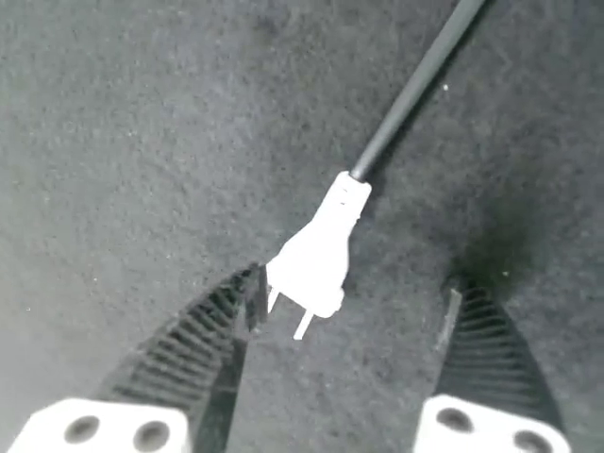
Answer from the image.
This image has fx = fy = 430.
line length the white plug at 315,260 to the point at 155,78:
0.076 m
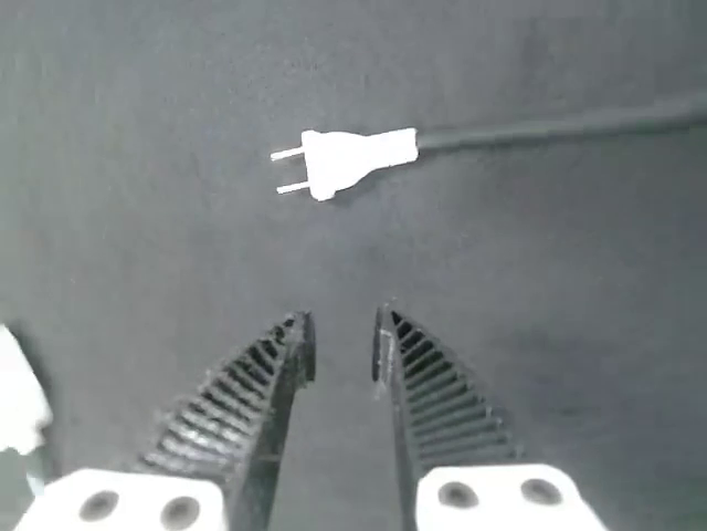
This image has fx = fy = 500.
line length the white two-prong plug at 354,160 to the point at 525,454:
0.116 m
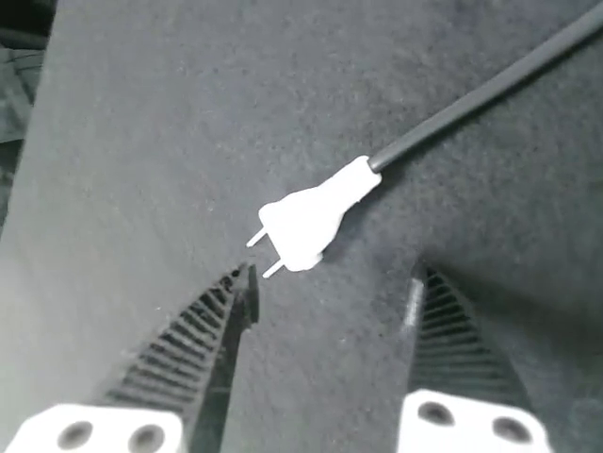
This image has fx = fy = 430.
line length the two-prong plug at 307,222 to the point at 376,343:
0.044 m
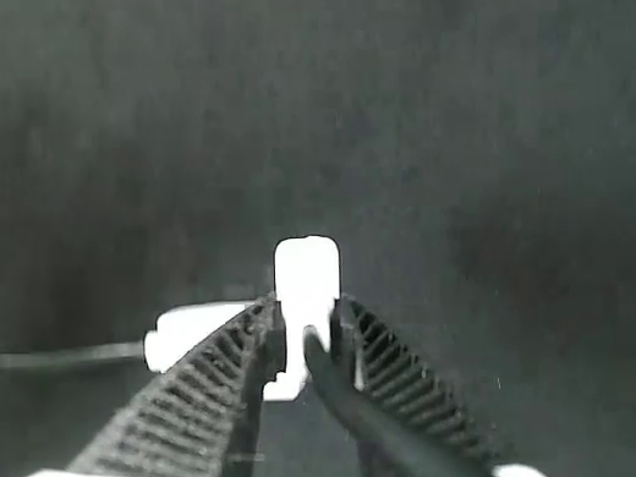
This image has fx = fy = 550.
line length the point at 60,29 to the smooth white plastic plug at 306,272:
0.159 m
